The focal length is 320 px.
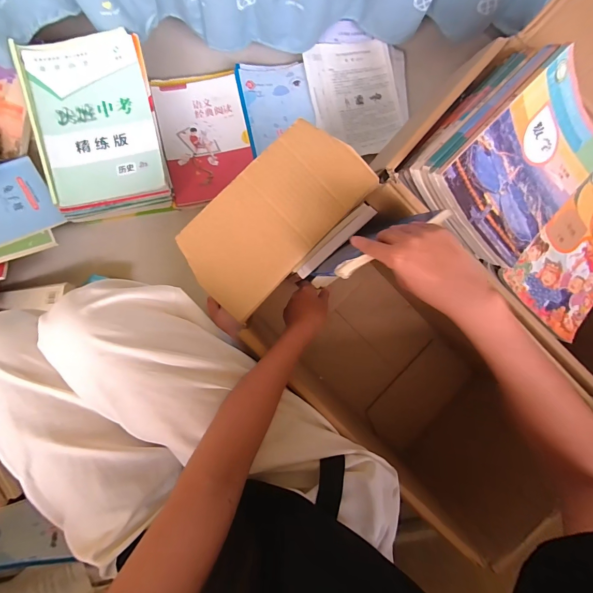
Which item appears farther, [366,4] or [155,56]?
[155,56]

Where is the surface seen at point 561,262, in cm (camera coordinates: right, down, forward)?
(44.5, -6.0, 53.6)

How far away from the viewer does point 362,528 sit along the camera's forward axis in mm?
370

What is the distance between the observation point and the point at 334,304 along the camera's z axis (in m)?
0.78

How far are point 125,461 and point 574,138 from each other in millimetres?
765

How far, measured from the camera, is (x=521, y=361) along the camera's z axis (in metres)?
0.30

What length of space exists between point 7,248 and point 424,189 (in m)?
0.75

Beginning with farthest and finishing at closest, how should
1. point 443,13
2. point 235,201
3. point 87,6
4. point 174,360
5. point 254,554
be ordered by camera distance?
1. point 443,13
2. point 87,6
3. point 235,201
4. point 174,360
5. point 254,554

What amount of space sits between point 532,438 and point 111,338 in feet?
1.41

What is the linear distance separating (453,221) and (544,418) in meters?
0.28

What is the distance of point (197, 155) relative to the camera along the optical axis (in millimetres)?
683

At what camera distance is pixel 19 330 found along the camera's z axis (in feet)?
1.12

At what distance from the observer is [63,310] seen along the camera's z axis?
0.33m

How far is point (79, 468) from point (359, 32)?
3.203 feet

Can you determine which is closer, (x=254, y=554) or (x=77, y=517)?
(x=254, y=554)

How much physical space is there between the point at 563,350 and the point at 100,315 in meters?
0.65

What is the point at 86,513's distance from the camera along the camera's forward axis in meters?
0.37

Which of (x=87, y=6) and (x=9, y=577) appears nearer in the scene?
(x=87, y=6)

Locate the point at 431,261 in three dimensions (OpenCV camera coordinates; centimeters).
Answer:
(13.3, -3.6, 31.3)

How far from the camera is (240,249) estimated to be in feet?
1.40

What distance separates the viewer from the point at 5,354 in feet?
1.08

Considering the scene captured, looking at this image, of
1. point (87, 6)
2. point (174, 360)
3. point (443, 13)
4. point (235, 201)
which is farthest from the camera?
point (443, 13)

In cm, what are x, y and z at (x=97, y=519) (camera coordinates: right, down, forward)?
(-23.0, 25.5, 37.4)
